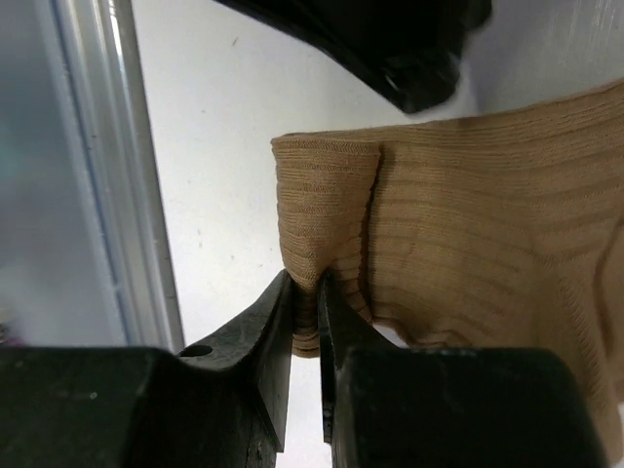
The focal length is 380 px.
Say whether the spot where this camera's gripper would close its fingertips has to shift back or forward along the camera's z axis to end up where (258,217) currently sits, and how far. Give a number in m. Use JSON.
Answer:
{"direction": "forward", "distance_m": 0.036}

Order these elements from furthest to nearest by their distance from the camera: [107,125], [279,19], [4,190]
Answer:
[4,190], [107,125], [279,19]

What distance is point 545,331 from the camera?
104 mm

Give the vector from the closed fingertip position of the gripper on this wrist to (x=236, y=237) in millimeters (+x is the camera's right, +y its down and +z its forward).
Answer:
(-38, -16, 51)

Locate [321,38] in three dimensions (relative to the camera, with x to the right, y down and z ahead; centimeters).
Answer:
(0.0, -3.8, 7.4)

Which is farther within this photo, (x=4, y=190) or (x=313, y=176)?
(x=4, y=190)

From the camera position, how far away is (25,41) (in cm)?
27.4

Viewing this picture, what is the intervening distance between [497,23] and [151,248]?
232mm

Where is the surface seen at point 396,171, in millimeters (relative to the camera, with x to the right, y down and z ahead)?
(25, -20, 125)

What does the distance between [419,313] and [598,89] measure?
0.264 ft

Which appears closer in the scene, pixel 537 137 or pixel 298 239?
pixel 537 137

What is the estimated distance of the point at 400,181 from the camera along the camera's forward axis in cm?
12.5

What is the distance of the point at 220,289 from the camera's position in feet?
0.729

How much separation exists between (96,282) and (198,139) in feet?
0.676

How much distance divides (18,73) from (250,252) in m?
0.264

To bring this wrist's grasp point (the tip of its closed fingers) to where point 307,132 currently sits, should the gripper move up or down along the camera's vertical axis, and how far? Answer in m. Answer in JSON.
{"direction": "up", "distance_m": 0.059}

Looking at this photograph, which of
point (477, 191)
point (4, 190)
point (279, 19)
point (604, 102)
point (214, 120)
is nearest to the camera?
point (279, 19)

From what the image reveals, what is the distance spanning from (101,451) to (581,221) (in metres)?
0.108

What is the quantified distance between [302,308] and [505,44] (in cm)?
10.2

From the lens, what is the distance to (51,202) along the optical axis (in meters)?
0.341

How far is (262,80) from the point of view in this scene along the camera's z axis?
0.161m

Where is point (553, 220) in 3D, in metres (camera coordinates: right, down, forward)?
(0.061, -0.003, 0.099)

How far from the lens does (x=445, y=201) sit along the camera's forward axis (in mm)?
118

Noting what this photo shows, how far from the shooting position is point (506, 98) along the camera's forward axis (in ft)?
0.358

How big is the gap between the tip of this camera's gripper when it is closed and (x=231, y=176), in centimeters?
7.2

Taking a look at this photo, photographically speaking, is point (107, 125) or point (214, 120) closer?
point (214, 120)

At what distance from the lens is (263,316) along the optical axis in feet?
0.320
